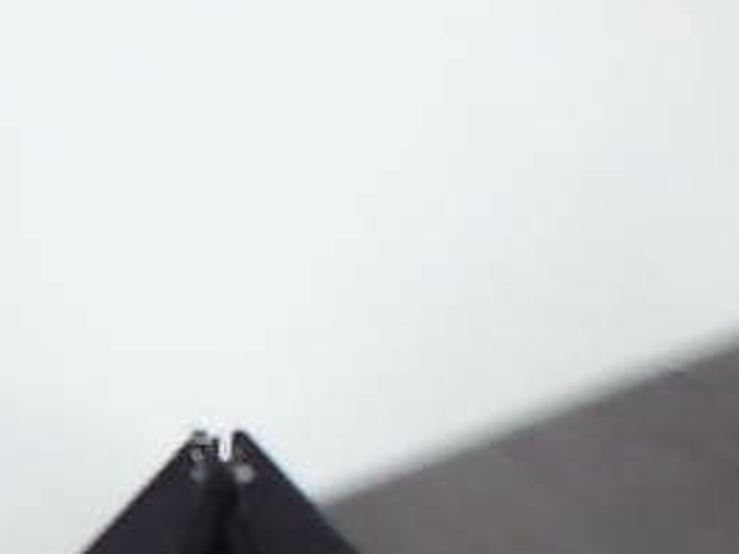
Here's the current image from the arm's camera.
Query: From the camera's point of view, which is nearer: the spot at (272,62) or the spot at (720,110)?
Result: The spot at (272,62).
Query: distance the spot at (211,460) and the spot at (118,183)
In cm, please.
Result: ~70.9cm.
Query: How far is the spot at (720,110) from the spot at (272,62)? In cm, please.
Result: ~35.2cm.
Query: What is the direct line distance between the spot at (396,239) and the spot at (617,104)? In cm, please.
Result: ~19.0cm.
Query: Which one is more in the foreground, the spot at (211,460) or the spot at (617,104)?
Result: The spot at (211,460).
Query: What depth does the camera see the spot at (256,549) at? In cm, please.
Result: ~10.4cm.
